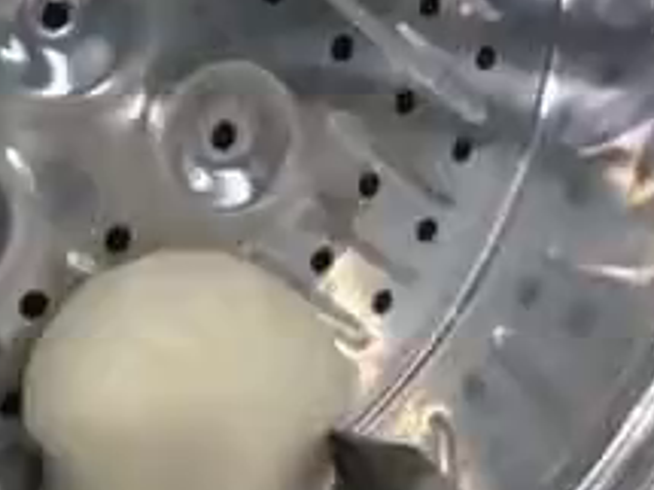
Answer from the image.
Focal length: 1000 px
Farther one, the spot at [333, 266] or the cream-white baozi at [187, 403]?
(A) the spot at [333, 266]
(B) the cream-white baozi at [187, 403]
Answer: A
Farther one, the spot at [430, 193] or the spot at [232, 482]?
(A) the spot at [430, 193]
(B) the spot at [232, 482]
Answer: A
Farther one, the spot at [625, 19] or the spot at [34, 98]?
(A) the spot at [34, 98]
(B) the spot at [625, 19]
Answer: B
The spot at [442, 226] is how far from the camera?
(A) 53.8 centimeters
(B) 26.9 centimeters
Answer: B
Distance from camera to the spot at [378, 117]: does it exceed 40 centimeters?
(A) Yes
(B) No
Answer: B
